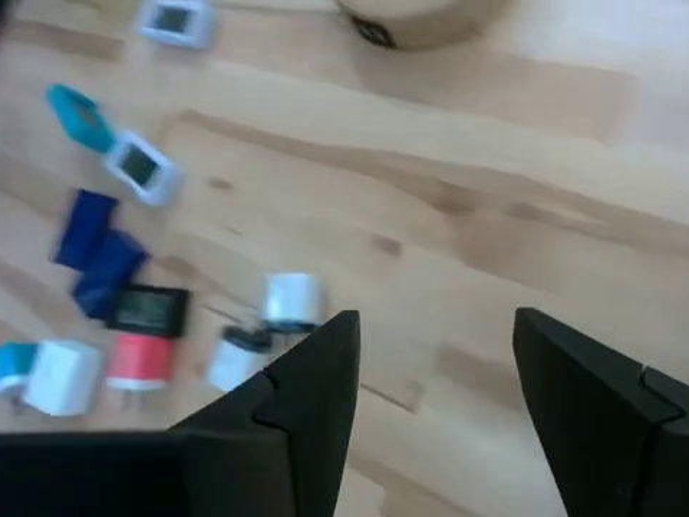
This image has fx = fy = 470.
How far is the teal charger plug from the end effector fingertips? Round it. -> 0.40 meters.
